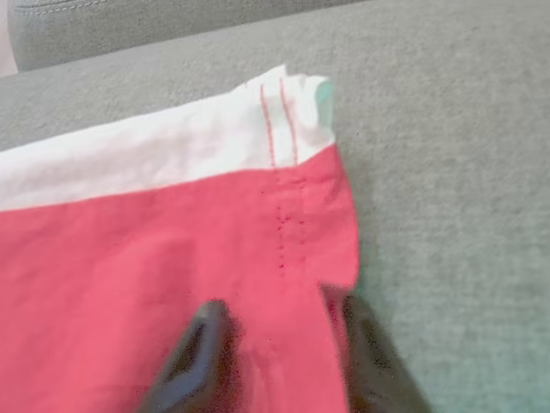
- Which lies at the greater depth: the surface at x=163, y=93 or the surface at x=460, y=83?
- the surface at x=163, y=93
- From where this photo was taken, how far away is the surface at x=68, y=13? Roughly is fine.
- approx. 36 cm
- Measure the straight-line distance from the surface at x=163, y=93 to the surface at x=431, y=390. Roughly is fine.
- approx. 14 cm
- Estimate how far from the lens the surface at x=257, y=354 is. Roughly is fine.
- approx. 9 cm
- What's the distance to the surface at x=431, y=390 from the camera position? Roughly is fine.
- approx. 8 cm
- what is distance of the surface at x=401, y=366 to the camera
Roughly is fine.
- approx. 8 cm
